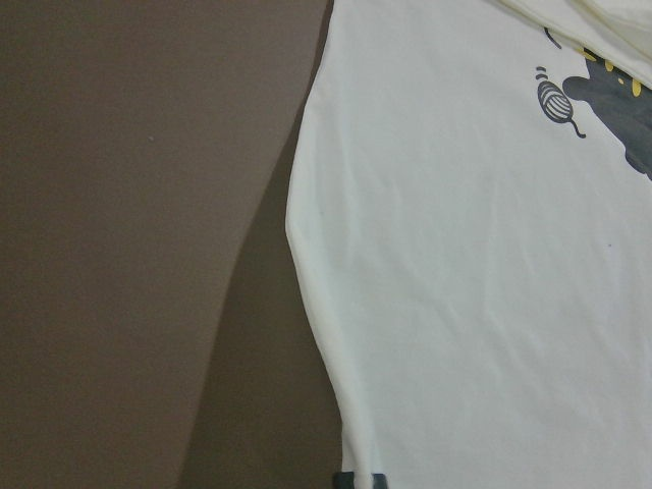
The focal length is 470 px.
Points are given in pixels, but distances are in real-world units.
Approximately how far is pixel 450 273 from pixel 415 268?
2.2cm

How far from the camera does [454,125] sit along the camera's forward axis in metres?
0.271

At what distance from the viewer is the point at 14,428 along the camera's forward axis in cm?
16.3

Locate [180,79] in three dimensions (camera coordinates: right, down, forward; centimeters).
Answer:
(-6.6, -7.5, 21.3)

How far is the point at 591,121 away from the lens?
12.64 inches

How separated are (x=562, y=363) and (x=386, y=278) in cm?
11.9

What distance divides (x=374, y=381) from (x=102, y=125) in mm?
162

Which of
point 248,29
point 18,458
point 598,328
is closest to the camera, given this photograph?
point 18,458

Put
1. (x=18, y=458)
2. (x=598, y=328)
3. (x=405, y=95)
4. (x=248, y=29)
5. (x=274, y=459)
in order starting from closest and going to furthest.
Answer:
(x=18, y=458), (x=274, y=459), (x=248, y=29), (x=405, y=95), (x=598, y=328)

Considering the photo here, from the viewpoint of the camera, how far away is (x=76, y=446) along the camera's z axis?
0.169m

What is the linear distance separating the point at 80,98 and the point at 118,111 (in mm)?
15

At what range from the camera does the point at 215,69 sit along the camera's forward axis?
221mm

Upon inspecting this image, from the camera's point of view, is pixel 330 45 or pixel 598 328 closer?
pixel 330 45

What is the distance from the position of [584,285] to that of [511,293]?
0.058 metres

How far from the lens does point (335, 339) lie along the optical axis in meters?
0.212

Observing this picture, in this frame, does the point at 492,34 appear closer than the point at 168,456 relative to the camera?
No

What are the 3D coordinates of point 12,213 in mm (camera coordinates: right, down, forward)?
(-117, -13, 176)

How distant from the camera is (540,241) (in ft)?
0.913

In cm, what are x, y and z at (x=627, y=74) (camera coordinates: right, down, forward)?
(22.4, -12.8, 35.1)

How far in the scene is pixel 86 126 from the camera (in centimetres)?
19.3

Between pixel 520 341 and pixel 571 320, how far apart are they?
0.139 feet

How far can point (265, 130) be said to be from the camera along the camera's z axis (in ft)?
0.736

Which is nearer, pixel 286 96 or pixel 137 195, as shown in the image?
pixel 137 195
